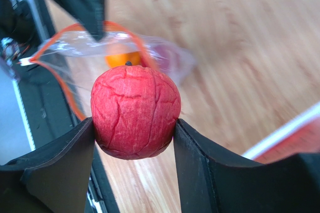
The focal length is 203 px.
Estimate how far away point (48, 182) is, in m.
0.07
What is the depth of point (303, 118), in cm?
28.9
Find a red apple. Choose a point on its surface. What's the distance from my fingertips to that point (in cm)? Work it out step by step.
Where the fingertips would meet: at (132, 122), depth ≈ 14.9 cm
Red apple: at (136, 110), depth ≈ 11.8 cm
Forward = object depth − fingertip depth = 11.8 − 14.9 = -3.1 cm
Right of the fingertips ≈ 0.2 cm
Down from the fingertips ≈ -1.0 cm
Total distance = √(forward² + right² + down²) = √((-3.1)² + 0.2² + (-1.0)²) = 3.3 cm
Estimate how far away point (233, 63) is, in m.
0.40
